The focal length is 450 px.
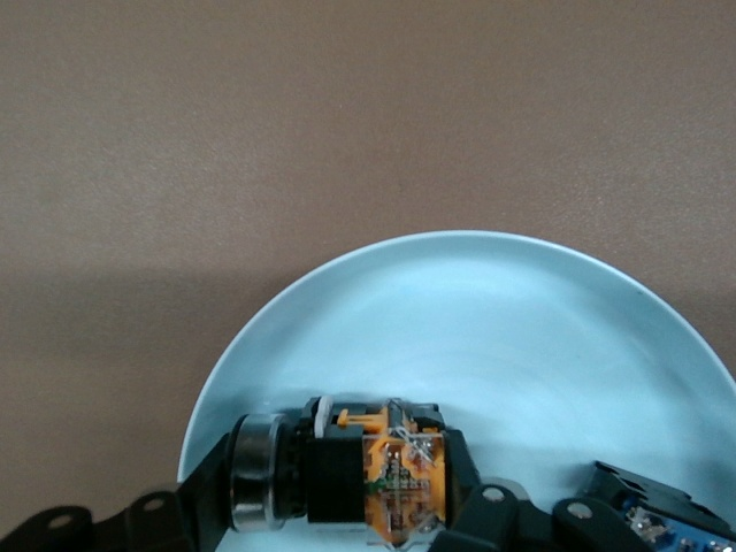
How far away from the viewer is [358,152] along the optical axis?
0.16 metres

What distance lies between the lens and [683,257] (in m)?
0.15

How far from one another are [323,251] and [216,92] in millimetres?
69

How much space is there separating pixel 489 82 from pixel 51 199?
0.546 ft

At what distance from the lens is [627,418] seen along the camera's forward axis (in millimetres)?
148

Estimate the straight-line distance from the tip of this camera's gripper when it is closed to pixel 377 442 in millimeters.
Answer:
41

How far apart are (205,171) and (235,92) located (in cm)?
3.0

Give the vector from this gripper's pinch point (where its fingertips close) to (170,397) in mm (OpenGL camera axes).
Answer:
(-65, 19, -2)

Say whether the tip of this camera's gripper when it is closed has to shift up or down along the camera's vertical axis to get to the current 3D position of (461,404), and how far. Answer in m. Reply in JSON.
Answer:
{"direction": "up", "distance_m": 0.020}

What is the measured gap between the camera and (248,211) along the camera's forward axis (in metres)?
0.16

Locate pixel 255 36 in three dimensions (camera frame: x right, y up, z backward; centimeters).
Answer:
(-4.1, 8.7, -15.7)

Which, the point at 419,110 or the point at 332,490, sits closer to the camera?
the point at 332,490

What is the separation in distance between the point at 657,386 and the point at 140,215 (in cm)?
19.0

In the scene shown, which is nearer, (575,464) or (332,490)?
(332,490)

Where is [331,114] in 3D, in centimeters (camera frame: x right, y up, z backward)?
(-1.4, 5.9, -15.6)

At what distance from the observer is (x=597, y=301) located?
144 mm

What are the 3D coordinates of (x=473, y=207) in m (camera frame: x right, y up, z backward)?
(0.035, 0.025, -0.154)

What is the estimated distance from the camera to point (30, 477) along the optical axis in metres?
0.17

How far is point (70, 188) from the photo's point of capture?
16.6cm

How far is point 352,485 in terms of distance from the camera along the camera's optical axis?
0.414 ft

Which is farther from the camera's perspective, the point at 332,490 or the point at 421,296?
the point at 421,296

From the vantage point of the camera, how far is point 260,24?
6.19 inches

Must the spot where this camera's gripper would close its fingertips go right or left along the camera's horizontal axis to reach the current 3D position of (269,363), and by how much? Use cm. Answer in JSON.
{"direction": "left", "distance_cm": 2.4}

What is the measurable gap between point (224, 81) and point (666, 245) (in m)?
0.16

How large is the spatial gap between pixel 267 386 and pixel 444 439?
0.206ft
